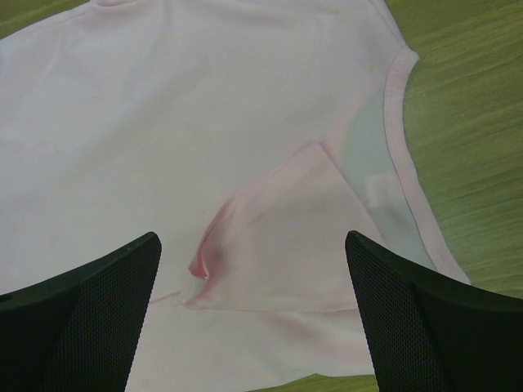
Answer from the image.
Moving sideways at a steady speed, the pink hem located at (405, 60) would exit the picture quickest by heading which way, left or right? right
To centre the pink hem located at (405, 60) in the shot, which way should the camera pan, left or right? right
